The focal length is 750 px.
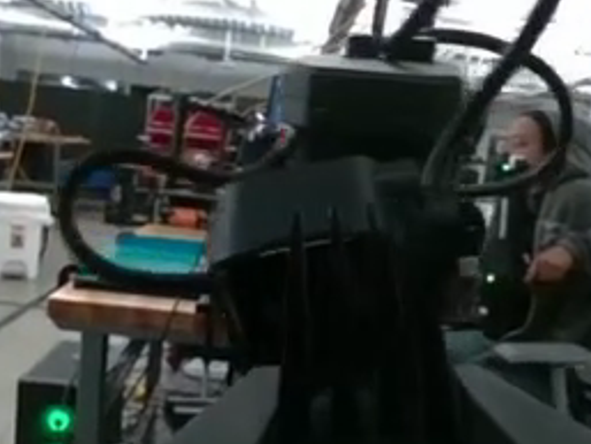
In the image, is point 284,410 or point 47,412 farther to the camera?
point 47,412

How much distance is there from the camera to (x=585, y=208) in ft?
6.598

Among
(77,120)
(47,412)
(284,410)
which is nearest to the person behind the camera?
(284,410)

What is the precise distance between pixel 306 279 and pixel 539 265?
1964 mm

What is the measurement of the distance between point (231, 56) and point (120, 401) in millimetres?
3833

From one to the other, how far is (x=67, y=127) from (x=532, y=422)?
5.689m

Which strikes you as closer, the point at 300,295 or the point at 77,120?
the point at 300,295

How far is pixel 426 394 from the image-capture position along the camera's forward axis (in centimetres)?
10.2

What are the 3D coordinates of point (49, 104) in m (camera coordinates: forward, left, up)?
(5.459, 1.775, 0.839)

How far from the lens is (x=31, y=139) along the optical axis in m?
5.392

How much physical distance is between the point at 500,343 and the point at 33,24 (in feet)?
15.009

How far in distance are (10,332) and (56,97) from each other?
6.556 feet

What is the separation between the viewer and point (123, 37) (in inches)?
215.25

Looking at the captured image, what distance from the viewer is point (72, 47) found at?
5.537 m

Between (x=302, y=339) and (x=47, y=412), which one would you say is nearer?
(x=302, y=339)

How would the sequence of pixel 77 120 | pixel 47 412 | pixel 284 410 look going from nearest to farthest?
pixel 284 410
pixel 47 412
pixel 77 120

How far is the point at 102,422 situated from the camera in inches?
74.39

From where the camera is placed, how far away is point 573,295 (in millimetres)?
2008

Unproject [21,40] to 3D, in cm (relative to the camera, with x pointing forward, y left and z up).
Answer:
(549.5, 197.9, 130.7)

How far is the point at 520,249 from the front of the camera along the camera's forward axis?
202.7 cm

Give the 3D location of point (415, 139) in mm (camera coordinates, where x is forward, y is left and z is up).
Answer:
(230, -37, 25)

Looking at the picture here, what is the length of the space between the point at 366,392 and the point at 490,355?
1976 mm

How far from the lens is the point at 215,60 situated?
558.4 cm
